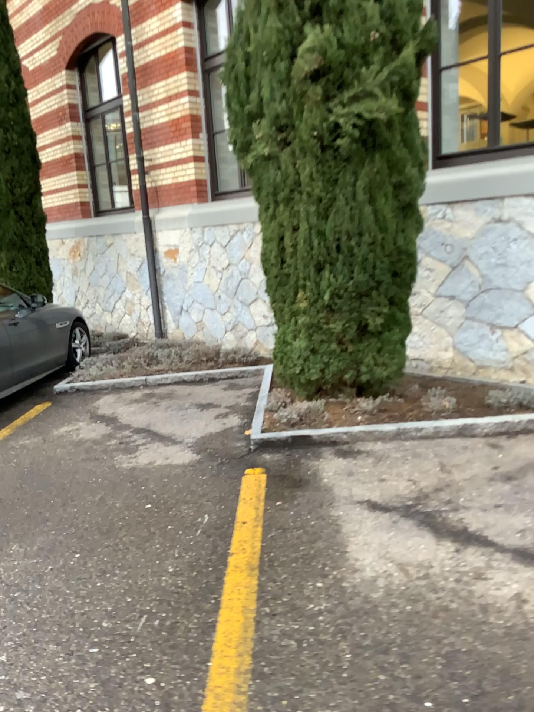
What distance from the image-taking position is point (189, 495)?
3428 mm

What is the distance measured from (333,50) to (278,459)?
2564 millimetres

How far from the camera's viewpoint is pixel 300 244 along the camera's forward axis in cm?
400

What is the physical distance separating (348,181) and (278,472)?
75.3 inches

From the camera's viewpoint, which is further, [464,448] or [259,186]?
[259,186]

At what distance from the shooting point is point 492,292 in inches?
188

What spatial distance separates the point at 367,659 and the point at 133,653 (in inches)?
32.6

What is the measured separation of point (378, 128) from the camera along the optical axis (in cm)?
382

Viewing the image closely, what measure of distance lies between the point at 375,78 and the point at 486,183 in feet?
5.19

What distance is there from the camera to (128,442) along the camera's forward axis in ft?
14.4

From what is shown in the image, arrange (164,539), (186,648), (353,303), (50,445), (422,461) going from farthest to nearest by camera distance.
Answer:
(50,445) → (353,303) → (422,461) → (164,539) → (186,648)

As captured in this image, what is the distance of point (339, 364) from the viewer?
421 centimetres

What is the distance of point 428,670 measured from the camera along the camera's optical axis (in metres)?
1.89

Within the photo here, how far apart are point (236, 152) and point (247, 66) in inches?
22.0

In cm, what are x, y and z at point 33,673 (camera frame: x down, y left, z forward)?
(114, 82, 206)

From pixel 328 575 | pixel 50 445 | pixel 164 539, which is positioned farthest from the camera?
pixel 50 445

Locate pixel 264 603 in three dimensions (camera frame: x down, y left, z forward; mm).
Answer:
(1012, 6, 2330)

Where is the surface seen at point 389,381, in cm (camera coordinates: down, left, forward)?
(25, -93, 441)

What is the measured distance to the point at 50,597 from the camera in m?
2.52

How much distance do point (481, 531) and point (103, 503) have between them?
206 cm

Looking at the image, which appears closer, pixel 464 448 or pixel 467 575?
pixel 467 575

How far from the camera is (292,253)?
4086 mm

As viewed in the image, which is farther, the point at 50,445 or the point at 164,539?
the point at 50,445
